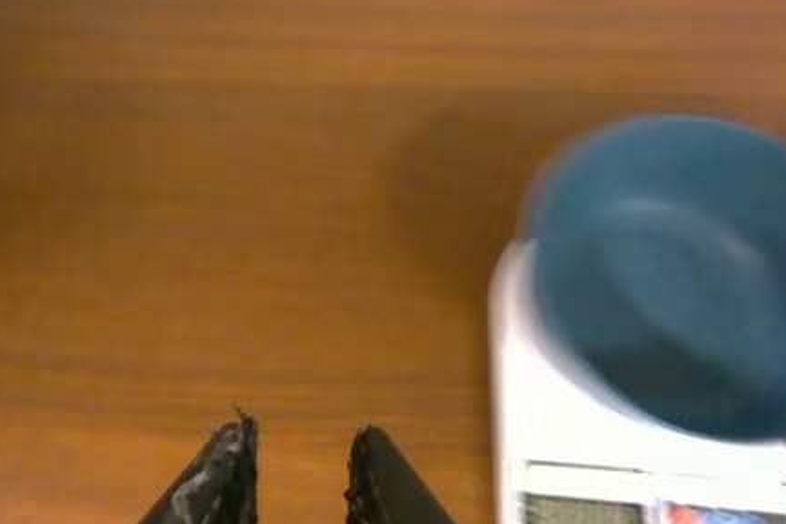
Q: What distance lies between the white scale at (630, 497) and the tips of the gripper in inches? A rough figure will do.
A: 11
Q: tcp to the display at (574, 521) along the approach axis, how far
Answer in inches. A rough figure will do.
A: 6
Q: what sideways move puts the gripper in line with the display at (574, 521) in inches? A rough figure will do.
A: right: 5
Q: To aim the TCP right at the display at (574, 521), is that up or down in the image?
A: down
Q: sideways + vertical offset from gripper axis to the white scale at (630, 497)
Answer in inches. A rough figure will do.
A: right: 7 / down: 7
